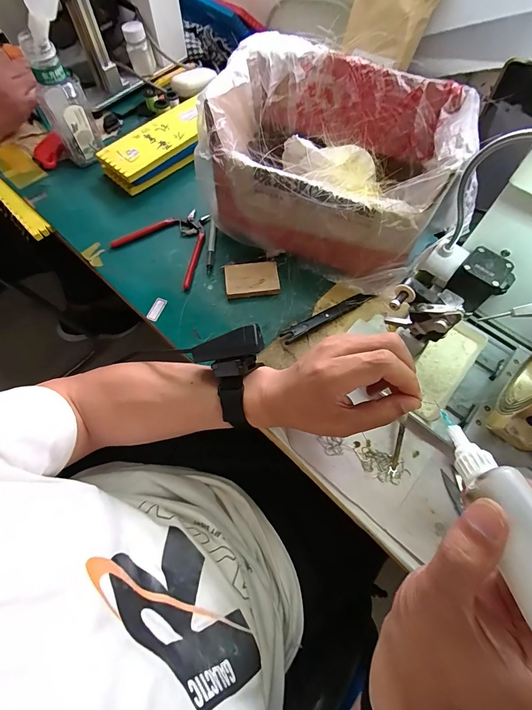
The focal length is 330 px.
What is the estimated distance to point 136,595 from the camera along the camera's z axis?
0.277 m

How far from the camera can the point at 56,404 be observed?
0.330 metres

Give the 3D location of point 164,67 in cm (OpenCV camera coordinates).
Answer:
(-19.4, -54.9, 63.9)

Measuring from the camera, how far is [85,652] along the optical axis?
0.200 metres

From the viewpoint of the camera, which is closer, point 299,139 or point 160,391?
point 160,391

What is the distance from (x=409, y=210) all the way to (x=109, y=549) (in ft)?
1.422

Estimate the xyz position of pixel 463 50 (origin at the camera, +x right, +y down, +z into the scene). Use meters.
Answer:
(0.281, -0.432, 0.475)

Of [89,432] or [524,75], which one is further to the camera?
[524,75]

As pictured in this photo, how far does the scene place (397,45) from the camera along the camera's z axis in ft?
1.595

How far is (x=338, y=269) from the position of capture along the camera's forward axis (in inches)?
17.29

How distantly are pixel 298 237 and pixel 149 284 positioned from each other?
0.695 feet

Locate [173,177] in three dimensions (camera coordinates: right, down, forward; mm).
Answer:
(-152, -292, 550)

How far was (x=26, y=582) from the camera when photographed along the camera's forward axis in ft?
0.682

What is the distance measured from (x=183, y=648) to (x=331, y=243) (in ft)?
1.396

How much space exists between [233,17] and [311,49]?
37.0 centimetres

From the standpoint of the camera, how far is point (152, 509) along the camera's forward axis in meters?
0.381

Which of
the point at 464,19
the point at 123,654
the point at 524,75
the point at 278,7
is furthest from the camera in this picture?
the point at 278,7

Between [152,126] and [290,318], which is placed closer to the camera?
[290,318]

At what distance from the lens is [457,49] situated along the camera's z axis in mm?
477

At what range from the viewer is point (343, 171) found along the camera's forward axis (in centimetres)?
43.8

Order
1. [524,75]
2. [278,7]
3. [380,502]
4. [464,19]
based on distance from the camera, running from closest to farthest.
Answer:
1. [380,502]
2. [524,75]
3. [464,19]
4. [278,7]

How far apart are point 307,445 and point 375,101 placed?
417 millimetres

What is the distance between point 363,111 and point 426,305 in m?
0.282
